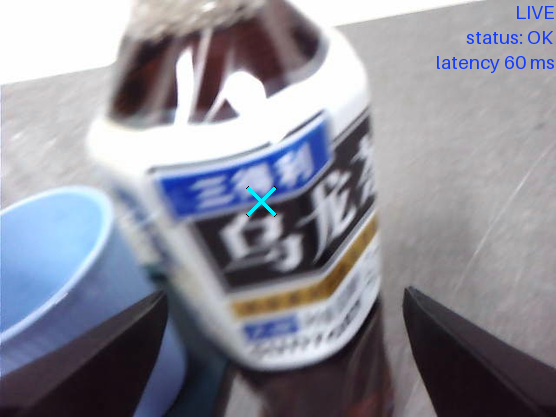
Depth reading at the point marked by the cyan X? Roughly 7.3 cm.
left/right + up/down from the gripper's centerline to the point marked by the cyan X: Go 0.6 cm left and 4.7 cm up.
